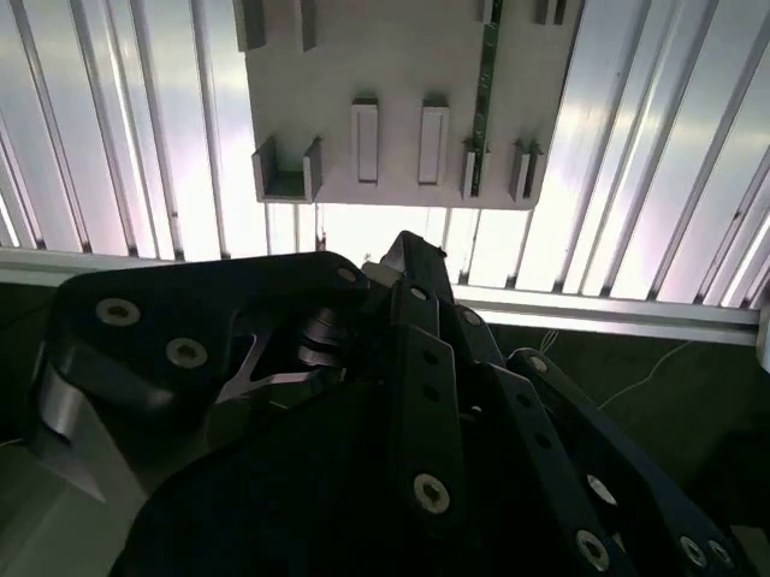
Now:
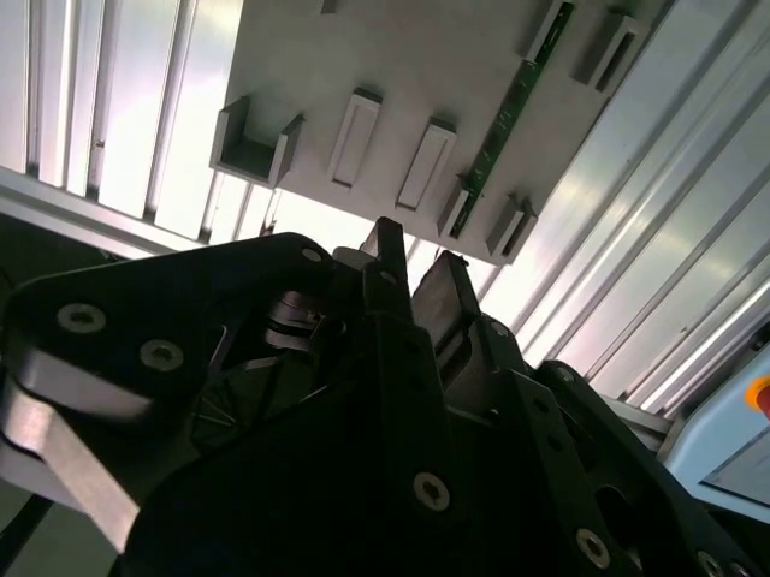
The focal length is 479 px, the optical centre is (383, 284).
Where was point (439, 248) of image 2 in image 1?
[470, 211]
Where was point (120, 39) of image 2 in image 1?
[166, 127]
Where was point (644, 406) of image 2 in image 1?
[724, 303]
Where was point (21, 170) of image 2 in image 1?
[125, 254]
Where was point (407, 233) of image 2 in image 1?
[437, 207]
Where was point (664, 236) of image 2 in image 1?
[681, 127]
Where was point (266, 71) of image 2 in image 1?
[279, 111]
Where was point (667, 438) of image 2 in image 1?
[759, 328]
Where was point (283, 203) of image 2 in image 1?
[327, 215]
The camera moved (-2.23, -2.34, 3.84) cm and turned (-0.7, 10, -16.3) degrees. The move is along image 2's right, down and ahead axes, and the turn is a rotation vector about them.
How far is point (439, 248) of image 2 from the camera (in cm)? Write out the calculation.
Same point in image 1: (470, 211)
Lens distortion: small
With the camera's turn undone = (470, 211) rotated by (0.7, -10, 16.3) degrees = (404, 222)
Disparity in x = 404 - 439 = -35 px
Pixels from centre = 404 - 383 = 21 px
Depth = (focal length * move right - pixels from centre * move ahead) / disparity = (479 * (-2.23) - 21 * 3.84) / (-35) = (-1068.17 - 80.64) / (-35) = -1148.81 / (-35) = 32.8 cm
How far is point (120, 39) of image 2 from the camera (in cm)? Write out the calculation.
Same point in image 1: (166, 127)
Lens distortion: small
With the camera's turn undone = (166, 127) rotated by (0.7, -10, 16.3) degrees = (117, 33)
Disparity in y = 33 - 39 = -6 px, too small to triangulate
Estimated depth ~ 27.3 cm
